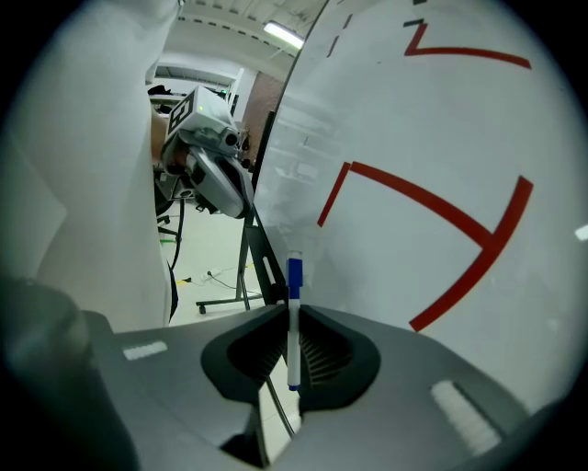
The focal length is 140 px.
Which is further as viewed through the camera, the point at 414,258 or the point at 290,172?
the point at 290,172

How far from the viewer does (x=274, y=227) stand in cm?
30.1

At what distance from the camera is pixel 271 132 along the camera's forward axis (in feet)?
1.17

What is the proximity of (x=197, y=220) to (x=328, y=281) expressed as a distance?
1.72 m

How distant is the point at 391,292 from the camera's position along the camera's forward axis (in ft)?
0.30

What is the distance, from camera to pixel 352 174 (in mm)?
128

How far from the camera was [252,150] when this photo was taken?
3861 mm

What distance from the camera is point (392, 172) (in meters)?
0.09

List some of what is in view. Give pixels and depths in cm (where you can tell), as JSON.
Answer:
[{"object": "marker", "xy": [292, 345], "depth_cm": 9.3}, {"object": "whiteboard", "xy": [413, 111]}]

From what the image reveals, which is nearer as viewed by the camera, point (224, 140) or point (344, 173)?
point (344, 173)

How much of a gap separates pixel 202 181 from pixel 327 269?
0.17 m

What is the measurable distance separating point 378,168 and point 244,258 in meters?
0.68

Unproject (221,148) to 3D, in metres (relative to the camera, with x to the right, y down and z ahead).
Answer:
(-0.105, -0.124, 0.167)

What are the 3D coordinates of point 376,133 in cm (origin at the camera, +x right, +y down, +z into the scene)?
(7.5, -9.3, 10.1)

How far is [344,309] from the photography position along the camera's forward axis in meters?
0.13

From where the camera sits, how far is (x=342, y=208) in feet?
0.46

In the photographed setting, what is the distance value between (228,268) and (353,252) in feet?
3.98

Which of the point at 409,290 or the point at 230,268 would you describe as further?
the point at 230,268
